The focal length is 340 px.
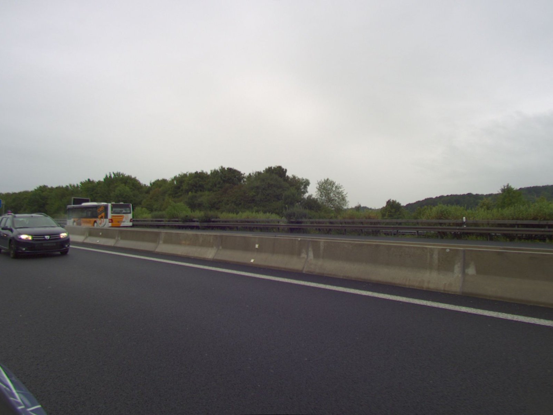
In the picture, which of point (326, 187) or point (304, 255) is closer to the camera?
point (304, 255)

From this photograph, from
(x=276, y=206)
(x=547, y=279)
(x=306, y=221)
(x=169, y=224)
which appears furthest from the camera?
(x=276, y=206)

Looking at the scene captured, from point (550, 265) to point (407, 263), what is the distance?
2247 mm

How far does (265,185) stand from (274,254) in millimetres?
59507

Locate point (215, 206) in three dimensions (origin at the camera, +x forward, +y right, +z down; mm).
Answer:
(70182, -12352, -122)

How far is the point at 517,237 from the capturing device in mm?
18712

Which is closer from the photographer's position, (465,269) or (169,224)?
(465,269)

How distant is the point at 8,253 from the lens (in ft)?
41.4

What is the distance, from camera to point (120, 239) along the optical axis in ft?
49.6

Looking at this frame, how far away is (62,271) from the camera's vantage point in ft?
30.1

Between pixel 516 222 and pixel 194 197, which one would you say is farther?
pixel 194 197

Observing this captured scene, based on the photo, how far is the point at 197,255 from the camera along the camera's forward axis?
1126cm

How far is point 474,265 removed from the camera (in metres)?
6.14

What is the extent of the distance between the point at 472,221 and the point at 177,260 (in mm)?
17095

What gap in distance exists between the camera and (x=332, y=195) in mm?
76032

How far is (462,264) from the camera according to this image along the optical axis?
6.21 m

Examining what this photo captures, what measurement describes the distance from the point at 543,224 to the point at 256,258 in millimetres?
17196

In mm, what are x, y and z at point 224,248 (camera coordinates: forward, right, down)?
(10606, -1606, 1225)

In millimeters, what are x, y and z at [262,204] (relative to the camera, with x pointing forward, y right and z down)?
(65803, -2749, -544)

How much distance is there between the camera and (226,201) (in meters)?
69.3

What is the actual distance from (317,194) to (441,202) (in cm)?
5600

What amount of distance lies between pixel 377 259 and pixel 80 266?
8186 mm

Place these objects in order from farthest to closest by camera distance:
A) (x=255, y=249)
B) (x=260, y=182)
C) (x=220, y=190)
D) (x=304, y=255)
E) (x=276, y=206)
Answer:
(x=220, y=190) > (x=260, y=182) > (x=276, y=206) > (x=255, y=249) > (x=304, y=255)
